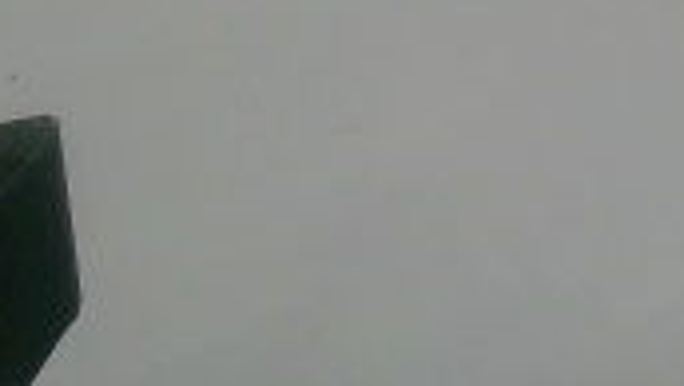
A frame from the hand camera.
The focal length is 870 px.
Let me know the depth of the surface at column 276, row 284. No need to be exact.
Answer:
8 in
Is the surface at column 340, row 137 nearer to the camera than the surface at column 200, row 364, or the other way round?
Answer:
the surface at column 200, row 364
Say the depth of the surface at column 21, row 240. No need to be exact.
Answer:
3 in
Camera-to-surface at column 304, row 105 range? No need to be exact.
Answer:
10 in
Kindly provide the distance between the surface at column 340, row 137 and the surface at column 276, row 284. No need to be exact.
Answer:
2 in
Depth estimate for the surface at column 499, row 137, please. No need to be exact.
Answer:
9 in
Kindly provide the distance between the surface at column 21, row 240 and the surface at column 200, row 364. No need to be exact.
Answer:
5 in
